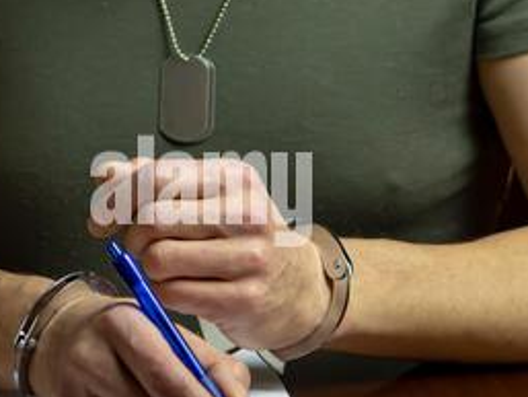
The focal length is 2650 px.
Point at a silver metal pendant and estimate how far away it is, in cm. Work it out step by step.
Pixel: (187, 99)
Edge pixels: (185, 142), (190, 56)
Apparent size = sqrt((190 - 185)^2 + (142 - 56)^2) = 86 px
True size ≈ 5.2 cm
Distance = focal length * true size / apparent size = 2650 * 5.2 / 86 = 160.2 cm
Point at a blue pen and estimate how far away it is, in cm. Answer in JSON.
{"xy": [169, 330], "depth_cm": 134.3}
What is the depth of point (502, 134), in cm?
167.2
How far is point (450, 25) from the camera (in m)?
1.659
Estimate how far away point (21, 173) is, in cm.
161.7
